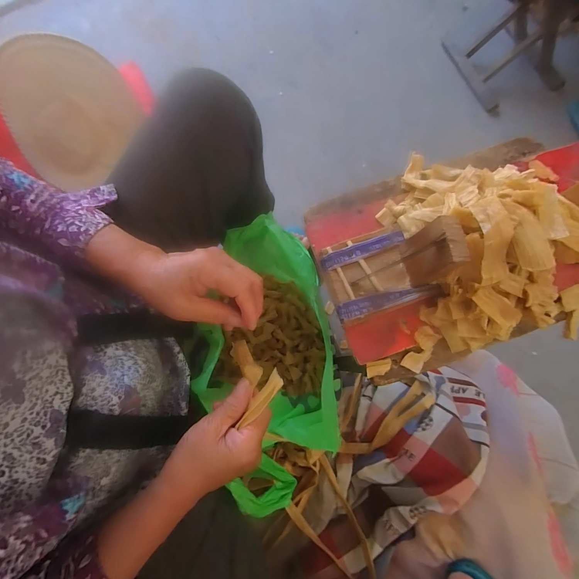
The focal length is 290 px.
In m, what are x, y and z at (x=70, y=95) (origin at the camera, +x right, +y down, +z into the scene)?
(-0.508, -0.451, 0.680)

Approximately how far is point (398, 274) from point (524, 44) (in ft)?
3.50

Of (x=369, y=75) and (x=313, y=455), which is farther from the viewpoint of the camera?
(x=369, y=75)

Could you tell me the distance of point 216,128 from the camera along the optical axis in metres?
0.38

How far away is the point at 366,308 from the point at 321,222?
0.12m

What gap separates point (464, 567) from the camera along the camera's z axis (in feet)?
1.75

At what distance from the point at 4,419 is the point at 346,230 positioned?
34.3 cm

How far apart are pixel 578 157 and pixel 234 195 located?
17.75 inches

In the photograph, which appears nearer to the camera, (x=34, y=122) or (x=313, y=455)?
(x=313, y=455)

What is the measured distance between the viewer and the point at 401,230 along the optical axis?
0.32 metres

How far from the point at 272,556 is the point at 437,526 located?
319mm

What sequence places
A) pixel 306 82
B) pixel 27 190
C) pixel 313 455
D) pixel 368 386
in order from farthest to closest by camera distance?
pixel 306 82 → pixel 368 386 → pixel 313 455 → pixel 27 190

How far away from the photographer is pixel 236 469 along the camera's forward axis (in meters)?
0.27

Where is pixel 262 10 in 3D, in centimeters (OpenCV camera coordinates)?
(-9.6, -99.8, 104.7)

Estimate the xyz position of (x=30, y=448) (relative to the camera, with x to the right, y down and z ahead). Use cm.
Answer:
(-19.4, 11.9, 21.9)

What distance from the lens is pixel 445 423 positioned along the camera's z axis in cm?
56.6

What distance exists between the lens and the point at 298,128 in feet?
3.27

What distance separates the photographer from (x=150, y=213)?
0.35 metres

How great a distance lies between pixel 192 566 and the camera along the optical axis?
1.027 ft

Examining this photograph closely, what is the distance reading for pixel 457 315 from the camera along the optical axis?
29.2 centimetres

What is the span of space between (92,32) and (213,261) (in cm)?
129.4

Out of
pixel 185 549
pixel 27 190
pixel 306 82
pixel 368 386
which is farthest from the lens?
pixel 306 82

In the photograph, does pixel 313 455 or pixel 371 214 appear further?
pixel 313 455
